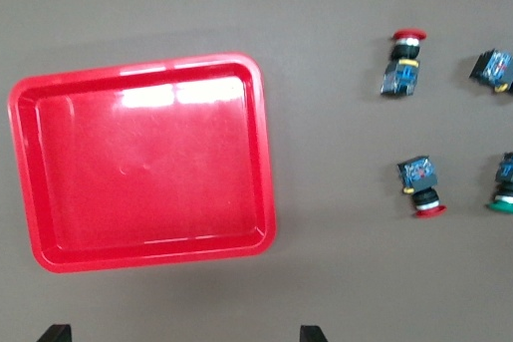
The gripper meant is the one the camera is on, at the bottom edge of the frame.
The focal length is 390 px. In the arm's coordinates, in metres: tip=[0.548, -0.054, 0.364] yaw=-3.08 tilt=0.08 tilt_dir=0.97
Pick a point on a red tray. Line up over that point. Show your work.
Red tray: at (142, 163)
Going straight down, the gripper lands at: (217, 191)
Error right in the picture ≈ -0.102 m
Error up in the picture ≈ 0.041 m
Picture right, in the arm's axes = (cos(yaw), sin(yaw)) = (cos(-3.08), sin(-3.08)) = (-0.998, -0.062)
Picture up, in the arm's axes = (-sin(yaw), cos(yaw)) = (0.062, -0.998)
Move = error right × picture right + error up × picture up = -0.102 × (-0.998, -0.062) + 0.041 × (0.062, -0.998) = (0.104, -0.035) m
Target = tip + move = (0.548, -0.054) + (0.104, -0.035) = (0.652, -0.089) m
Distance to move = √(0.104² + (-0.035)²) = 0.110 m
Lined up to begin with (within 0.02 m)? 0.110 ≥ 0.02, so no
